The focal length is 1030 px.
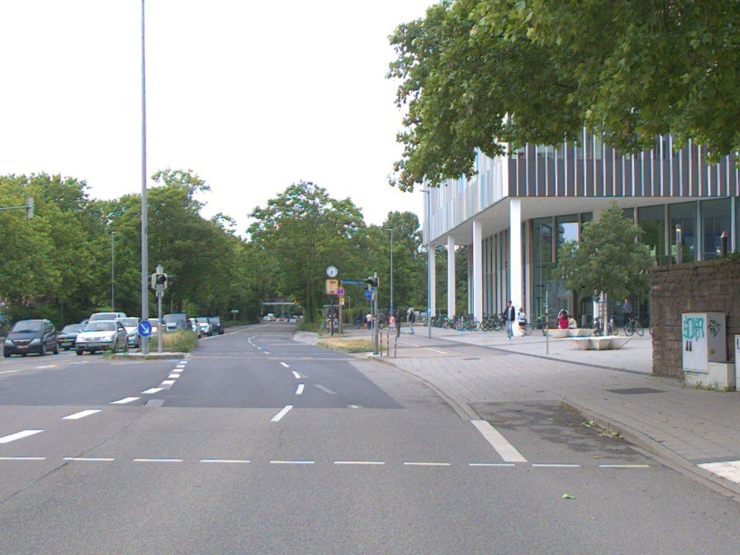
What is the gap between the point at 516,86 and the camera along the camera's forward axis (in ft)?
56.6

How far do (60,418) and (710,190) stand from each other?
179 ft

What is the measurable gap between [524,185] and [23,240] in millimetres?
32984

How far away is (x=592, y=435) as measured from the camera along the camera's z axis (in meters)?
13.7

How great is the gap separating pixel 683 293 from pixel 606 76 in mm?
9390

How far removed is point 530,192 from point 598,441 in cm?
5052

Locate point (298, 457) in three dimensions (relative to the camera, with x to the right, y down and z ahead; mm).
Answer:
(-782, 1886, 11262)

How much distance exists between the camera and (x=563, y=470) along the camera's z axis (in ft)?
33.9

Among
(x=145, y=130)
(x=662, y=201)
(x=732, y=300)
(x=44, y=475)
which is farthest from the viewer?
(x=662, y=201)

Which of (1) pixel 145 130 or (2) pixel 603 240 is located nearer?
(1) pixel 145 130

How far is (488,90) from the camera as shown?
17438mm

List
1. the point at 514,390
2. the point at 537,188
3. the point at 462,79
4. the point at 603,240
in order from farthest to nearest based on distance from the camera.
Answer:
the point at 537,188
the point at 603,240
the point at 514,390
the point at 462,79

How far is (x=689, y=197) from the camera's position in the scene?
64199mm

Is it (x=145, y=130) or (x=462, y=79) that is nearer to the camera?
(x=462, y=79)

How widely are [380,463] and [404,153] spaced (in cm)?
1155

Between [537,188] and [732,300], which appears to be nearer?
[732,300]

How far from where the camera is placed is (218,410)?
16.7 metres

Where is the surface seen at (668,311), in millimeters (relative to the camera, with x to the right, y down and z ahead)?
(6479, 705, 22054)

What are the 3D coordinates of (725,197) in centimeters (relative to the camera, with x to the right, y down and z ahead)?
(2232, -482, 6380)

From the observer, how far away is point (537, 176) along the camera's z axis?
62.4 metres

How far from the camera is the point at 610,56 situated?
44.6 feet

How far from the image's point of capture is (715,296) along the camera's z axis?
19739 millimetres

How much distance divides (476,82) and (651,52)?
4802 millimetres
